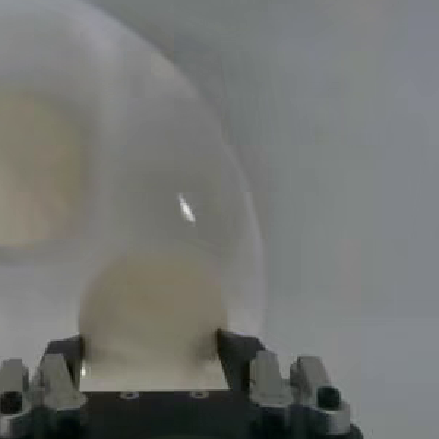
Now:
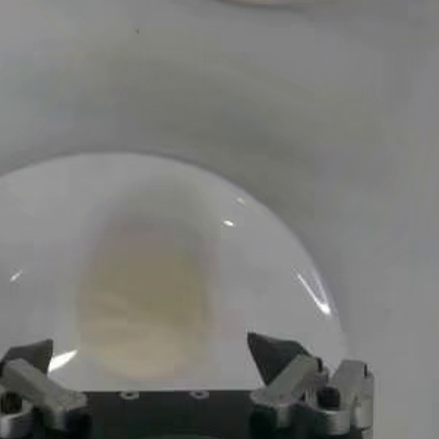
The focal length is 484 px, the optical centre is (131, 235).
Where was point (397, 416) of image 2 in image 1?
[343, 317]
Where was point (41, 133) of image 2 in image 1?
out of view
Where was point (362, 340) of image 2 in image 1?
[301, 224]
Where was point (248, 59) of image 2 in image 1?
out of view
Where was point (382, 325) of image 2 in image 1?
[327, 207]
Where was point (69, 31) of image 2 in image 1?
out of view
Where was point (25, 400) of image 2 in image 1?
on the gripper
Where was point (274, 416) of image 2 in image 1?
on the gripper
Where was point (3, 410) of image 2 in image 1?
on the gripper
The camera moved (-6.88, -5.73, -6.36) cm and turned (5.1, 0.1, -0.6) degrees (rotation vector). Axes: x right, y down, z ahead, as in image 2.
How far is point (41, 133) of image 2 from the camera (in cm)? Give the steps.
Same point in image 1: out of view, so can't triangulate
Depth ≈ 29.0 cm
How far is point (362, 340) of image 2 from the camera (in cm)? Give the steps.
Same point in image 1: (301, 224)
Lens distortion: small
With the camera's turn undone = (301, 224) rotated by (-5.1, -0.1, 0.6) degrees = (300, 269)
Parallax in y = 269 - 340 = -71 px
Pixels from centre = 269 - 235 = 34 px
Depth = (focal length * move down - pixels from centre * move ahead) / parallax = (484 * (-5.73) - 34 * (-6.36)) / (-71) = (-2773.32 - (-216.24)) / (-71) = -2557.08 / (-71) = 36.0 cm
